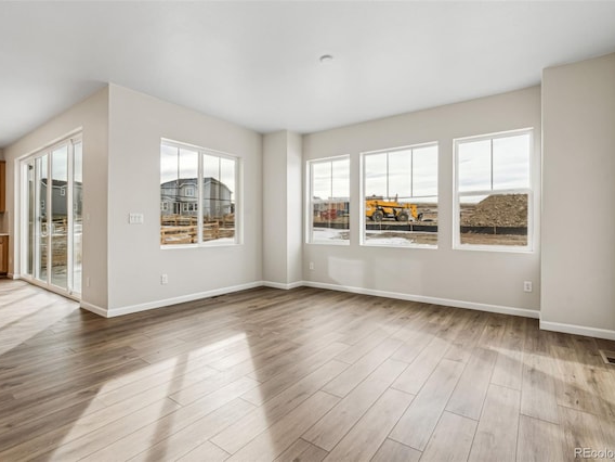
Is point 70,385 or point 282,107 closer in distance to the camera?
point 70,385

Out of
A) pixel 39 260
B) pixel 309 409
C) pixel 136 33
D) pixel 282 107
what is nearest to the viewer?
pixel 309 409

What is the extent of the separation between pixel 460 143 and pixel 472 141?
15 centimetres

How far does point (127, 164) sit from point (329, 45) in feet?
9.37

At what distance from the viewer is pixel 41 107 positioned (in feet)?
15.5

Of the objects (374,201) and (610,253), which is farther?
(374,201)

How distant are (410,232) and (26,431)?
4.72 metres

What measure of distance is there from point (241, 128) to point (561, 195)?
15.3 ft

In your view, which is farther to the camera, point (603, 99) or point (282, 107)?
point (282, 107)

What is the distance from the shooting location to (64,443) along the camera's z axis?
1.69 m

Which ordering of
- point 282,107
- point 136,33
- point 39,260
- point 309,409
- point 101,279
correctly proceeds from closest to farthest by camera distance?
1. point 309,409
2. point 136,33
3. point 101,279
4. point 282,107
5. point 39,260

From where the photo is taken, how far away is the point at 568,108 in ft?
11.7

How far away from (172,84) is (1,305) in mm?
3985

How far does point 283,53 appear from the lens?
3.28 metres

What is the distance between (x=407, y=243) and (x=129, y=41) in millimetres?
4333

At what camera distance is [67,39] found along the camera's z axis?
9.79 ft

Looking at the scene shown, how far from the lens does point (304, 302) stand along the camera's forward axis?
194 inches

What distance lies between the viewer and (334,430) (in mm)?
1847

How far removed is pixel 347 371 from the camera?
8.56ft

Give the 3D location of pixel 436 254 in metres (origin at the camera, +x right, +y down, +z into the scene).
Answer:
(1.86, 0.33, 4.81)

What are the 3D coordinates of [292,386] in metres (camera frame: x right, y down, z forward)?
(-0.11, 1.10, 2.34)

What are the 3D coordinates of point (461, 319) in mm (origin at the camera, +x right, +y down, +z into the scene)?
(1872, 1073, 4075)

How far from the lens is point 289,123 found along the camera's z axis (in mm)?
5528
